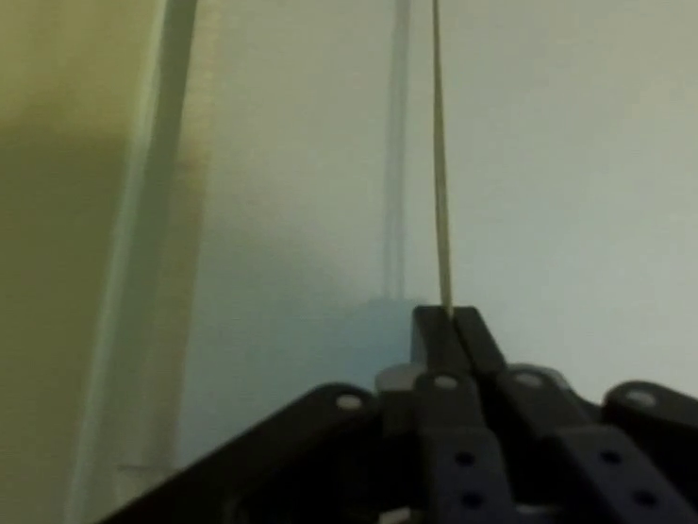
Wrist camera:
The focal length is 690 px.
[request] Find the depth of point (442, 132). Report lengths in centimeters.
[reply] 22.4
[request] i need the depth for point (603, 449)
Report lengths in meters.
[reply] 0.100
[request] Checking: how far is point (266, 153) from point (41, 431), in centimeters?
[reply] 10.5
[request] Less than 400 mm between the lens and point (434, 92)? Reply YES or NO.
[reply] YES
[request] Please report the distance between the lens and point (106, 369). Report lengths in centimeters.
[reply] 19.7
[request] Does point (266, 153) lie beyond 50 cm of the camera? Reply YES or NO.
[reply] NO
